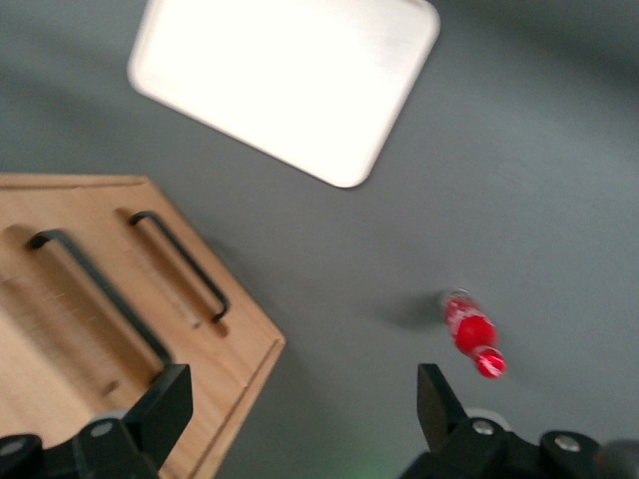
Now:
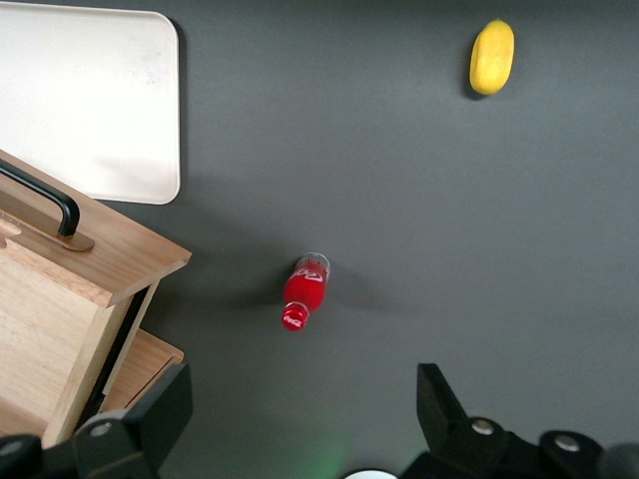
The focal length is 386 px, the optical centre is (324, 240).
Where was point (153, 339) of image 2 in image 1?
[262, 314]
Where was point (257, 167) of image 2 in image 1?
[449, 188]
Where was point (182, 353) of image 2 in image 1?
[284, 338]
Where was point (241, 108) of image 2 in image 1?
[461, 126]
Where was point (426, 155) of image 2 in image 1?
[619, 241]
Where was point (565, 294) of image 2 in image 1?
out of view
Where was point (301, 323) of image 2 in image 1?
[499, 373]
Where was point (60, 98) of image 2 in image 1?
[284, 44]
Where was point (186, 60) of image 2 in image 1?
[429, 59]
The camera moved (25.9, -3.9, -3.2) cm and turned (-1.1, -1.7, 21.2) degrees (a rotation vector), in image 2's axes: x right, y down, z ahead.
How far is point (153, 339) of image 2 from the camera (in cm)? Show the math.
Same point in image 1: (262, 314)
Lens distortion: small
Corrected for the turn = (262, 314) rotated by (1.1, 1.7, -21.2) degrees = (303, 321)
Parallax in x = 303 − 153 = 150 px
Pixels from centre = 303 − 324 = -21 px
Depth = (focal length × move right − pixels from centre × move ahead) ÷ parallax = (386 × 25.9 − (-21) × (-3.2)) ÷ 150 = (9997.4 − 67.2) ÷ 150 = 9930.2 ÷ 150 = 66.2 cm
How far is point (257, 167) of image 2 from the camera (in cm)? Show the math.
Same point in image 1: (449, 188)
Lens distortion: small
Corrected for the turn = (449, 188) rotated by (1.1, 1.7, -21.2) degrees = (433, 136)
Parallax in x = 433 − 257 = 176 px
Pixels from centre = 433 − 324 = 109 px
Depth = (focal length × move right − pixels from centre × move ahead) ÷ parallax = (386 × 25.9 − 109 × (-3.2)) ÷ 176 = (9997.4 − (-348.8)) ÷ 176 = 10346.2 ÷ 176 = 58.8 cm
